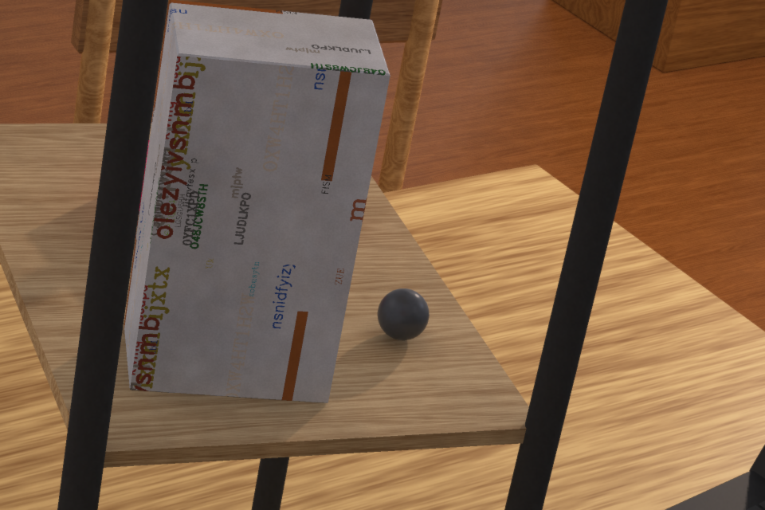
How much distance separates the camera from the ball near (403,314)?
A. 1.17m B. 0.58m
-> A
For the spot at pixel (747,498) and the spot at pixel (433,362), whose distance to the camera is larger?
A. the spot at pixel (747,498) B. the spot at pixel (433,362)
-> A
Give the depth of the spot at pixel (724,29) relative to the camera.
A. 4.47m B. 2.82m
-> A
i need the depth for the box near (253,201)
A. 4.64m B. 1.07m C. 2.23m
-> B
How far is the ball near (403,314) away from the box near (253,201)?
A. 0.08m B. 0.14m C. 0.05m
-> B
